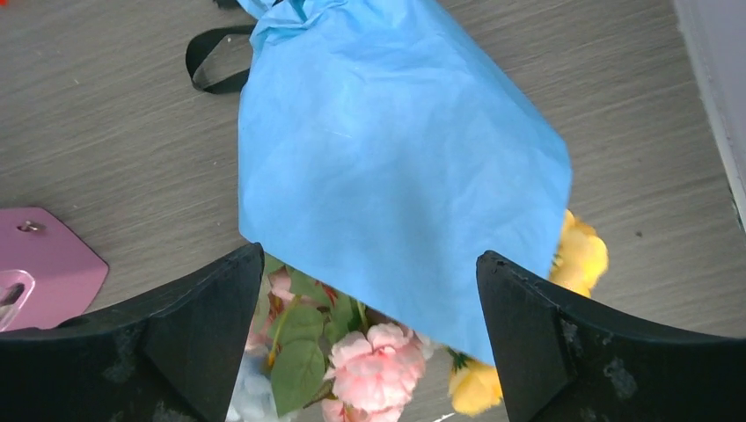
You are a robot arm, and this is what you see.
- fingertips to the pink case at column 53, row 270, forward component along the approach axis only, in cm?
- roughly 8.7 centimeters
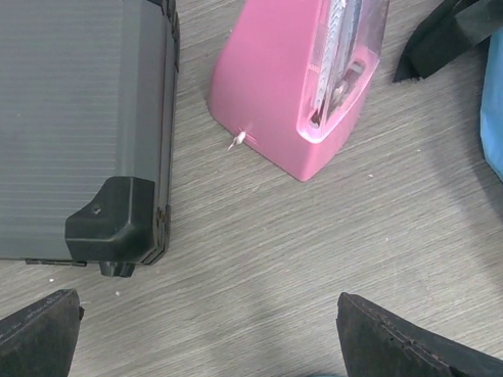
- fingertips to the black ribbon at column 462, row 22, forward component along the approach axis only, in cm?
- roughly 23.2 centimeters
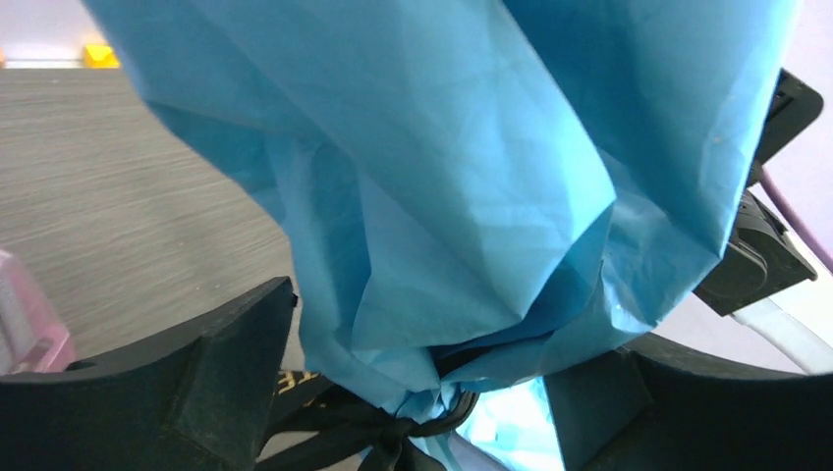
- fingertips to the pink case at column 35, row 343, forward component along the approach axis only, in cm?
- roughly 5.6 centimeters
